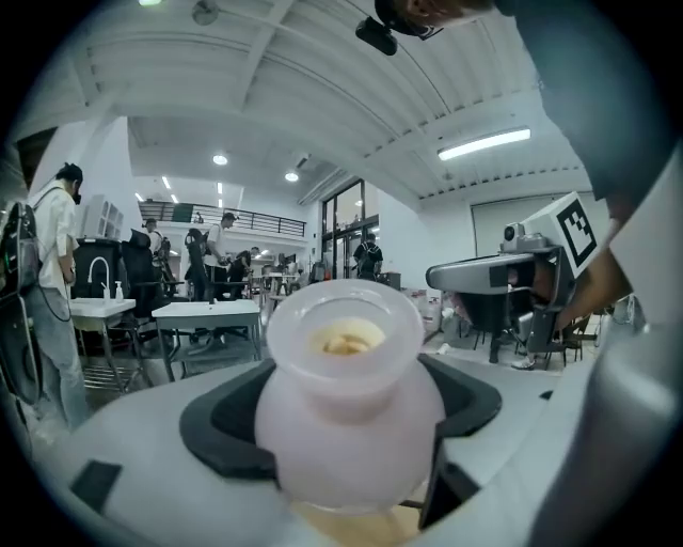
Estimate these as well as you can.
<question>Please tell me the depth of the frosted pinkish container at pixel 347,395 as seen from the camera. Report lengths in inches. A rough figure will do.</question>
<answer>2 in.</answer>
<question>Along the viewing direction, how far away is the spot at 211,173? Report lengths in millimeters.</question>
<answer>4656 mm.</answer>
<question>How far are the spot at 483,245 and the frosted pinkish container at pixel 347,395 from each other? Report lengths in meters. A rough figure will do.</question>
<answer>3.62 m.</answer>
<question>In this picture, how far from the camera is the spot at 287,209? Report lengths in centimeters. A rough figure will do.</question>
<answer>679 cm.</answer>
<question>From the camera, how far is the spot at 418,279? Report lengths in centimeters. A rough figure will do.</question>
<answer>338 cm.</answer>
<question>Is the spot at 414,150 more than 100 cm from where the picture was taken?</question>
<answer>Yes.</answer>
